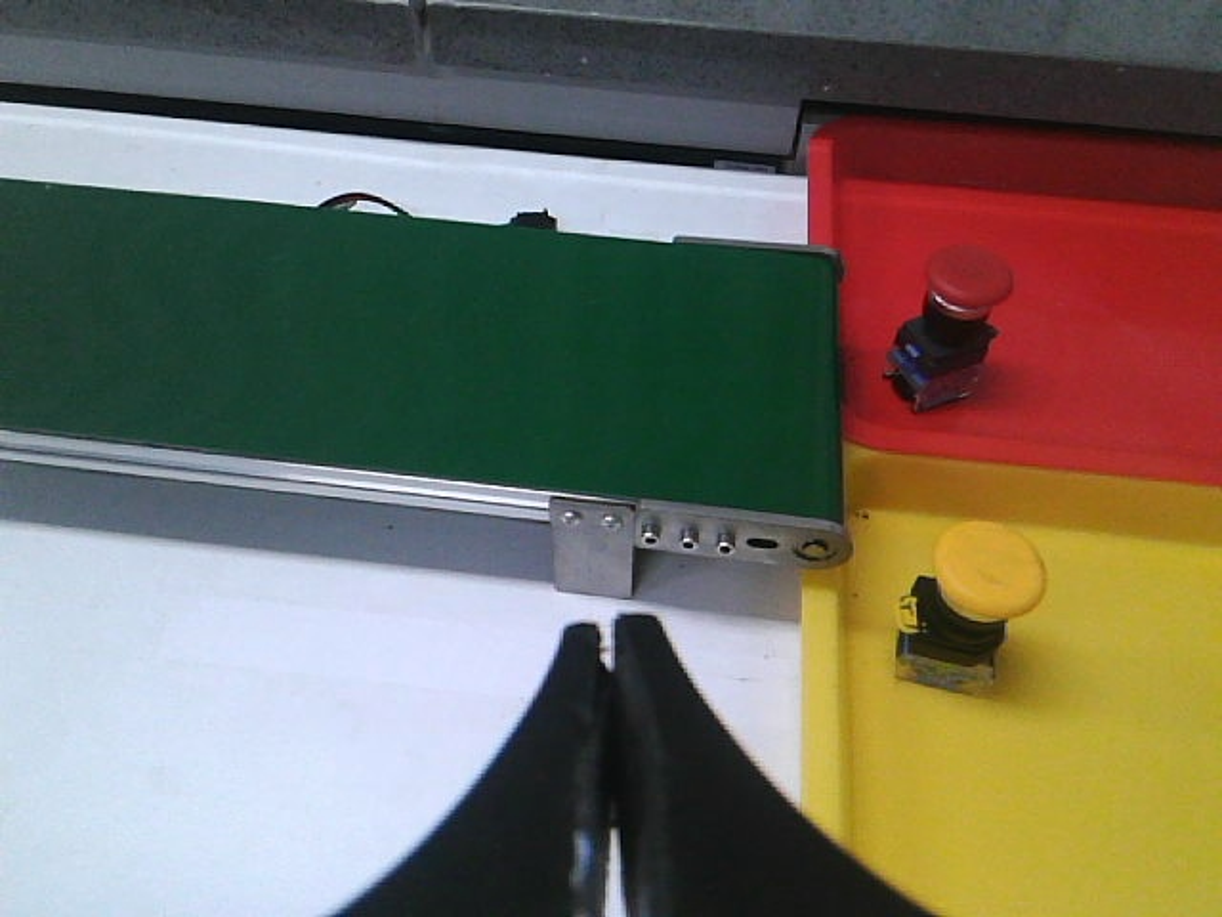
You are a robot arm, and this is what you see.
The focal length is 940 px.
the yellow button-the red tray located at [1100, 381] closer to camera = the yellow button
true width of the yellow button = 3.6 centimeters
